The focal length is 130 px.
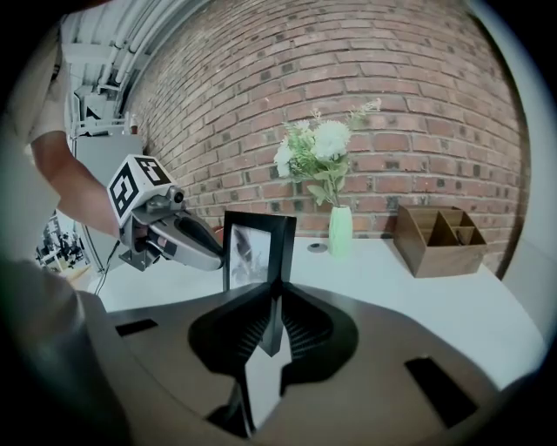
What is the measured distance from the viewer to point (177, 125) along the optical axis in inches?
20.03

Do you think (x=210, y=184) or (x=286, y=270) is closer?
(x=286, y=270)

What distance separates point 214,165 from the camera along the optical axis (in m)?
0.499

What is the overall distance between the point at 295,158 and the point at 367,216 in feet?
0.918

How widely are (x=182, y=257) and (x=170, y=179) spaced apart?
0.420 ft

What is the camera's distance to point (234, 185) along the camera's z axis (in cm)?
49.4

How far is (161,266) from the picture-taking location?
351 mm

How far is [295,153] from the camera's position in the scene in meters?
0.243

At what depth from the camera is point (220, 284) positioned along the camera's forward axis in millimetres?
268

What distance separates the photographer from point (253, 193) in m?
0.474

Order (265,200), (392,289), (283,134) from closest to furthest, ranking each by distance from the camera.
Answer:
1. (392,289)
2. (283,134)
3. (265,200)

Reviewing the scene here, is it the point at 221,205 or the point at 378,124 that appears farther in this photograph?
the point at 221,205

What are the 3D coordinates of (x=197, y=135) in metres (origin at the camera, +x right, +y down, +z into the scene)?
(-0.371, -0.392, 0.483)

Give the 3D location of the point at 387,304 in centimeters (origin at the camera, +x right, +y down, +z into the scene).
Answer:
(17.6, 13.5, 15.7)

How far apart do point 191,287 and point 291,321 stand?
0.281 metres

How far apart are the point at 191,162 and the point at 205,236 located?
0.568 m

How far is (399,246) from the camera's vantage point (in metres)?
0.274

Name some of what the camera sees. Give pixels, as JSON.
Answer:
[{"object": "wooden organiser", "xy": [439, 229]}]
